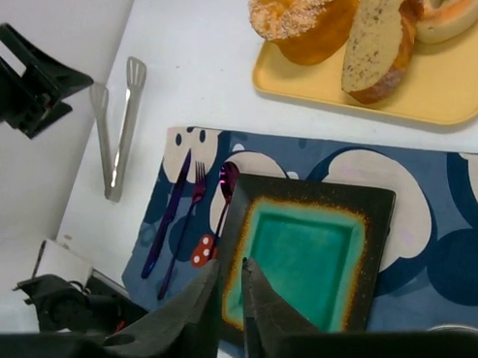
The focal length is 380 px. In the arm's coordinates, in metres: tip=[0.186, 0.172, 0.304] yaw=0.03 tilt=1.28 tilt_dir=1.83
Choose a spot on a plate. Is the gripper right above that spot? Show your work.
Plate: at (315, 236)
Going straight down, the gripper lands at: (418, 310)
Error right in the image ≈ -0.096 m
Error up in the image ≈ 0.088 m
Image right, in the arm's axes = (cos(yaw), sin(yaw)) = (cos(0.03), sin(0.03)) = (1.000, 0.030)
Image up, in the arm's axes = (-sin(yaw), cos(yaw)) = (-0.030, 1.000)
Move = error right × image right + error up × image up = -0.096 × (1.000, 0.030) + 0.088 × (-0.030, 1.000) = (-0.099, 0.085) m
Goal = tip + move = (0.186, 0.172) + (-0.099, 0.085) = (0.087, 0.257) m
Length of the move = √((-0.099)² + 0.085²) = 0.130 m
Lined up (within 0.02 m)? 0.130 ≥ 0.02, so no
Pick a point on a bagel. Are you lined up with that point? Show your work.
Bagel: at (455, 5)
Going straight down, the gripper lands at: (418, 310)
Error right in the image ≈ 0.085 m
Error up in the image ≈ 0.278 m
Image right, in the arm's axes = (cos(yaw), sin(yaw)) = (cos(0.03), sin(0.03)) = (1.000, 0.030)
Image up, in the arm's axes = (-sin(yaw), cos(yaw)) = (-0.030, 1.000)
Move = error right × image right + error up × image up = 0.085 × (1.000, 0.030) + 0.278 × (-0.030, 1.000) = (0.077, 0.281) m
Goal = tip + move = (0.186, 0.172) + (0.077, 0.281) = (0.263, 0.453) m
Length of the move = √(0.077² + 0.281²) = 0.291 m
Lined up (within 0.02 m)? 0.291 ≥ 0.02, so no
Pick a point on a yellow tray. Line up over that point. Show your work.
Yellow tray: at (453, 76)
Going straight down, the gripper lands at: (418, 310)
Error right in the image ≈ 0.069 m
Error up in the image ≈ 0.227 m
Image right, in the arm's axes = (cos(yaw), sin(yaw)) = (cos(0.03), sin(0.03)) = (1.000, 0.030)
Image up, in the arm's axes = (-sin(yaw), cos(yaw)) = (-0.030, 1.000)
Move = error right × image right + error up × image up = 0.069 × (1.000, 0.030) + 0.227 × (-0.030, 1.000) = (0.062, 0.229) m
Goal = tip + move = (0.186, 0.172) + (0.062, 0.229) = (0.248, 0.401) m
Length of the move = √(0.062² + 0.229²) = 0.237 m
Lined up already (within 0.02 m)? 0.237 ≥ 0.02, so no
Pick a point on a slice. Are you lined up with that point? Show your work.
Slice: at (380, 44)
Going straight down, the gripper lands at: (418, 310)
Error right in the image ≈ 0.016 m, ignoring height (the point only appears left of the landing spot because of the viewpoint)
Error up in the image ≈ 0.262 m
Image right, in the arm's axes = (cos(yaw), sin(yaw)) = (cos(0.03), sin(0.03)) = (1.000, 0.030)
Image up, in the arm's axes = (-sin(yaw), cos(yaw)) = (-0.030, 1.000)
Move = error right × image right + error up × image up = 0.016 × (1.000, 0.030) + 0.262 × (-0.030, 1.000) = (0.008, 0.262) m
Goal = tip + move = (0.186, 0.172) + (0.008, 0.262) = (0.194, 0.434) m
Length of the move = √(0.008² + 0.262²) = 0.262 m
Lined up (within 0.02 m)? 0.262 ≥ 0.02, so no
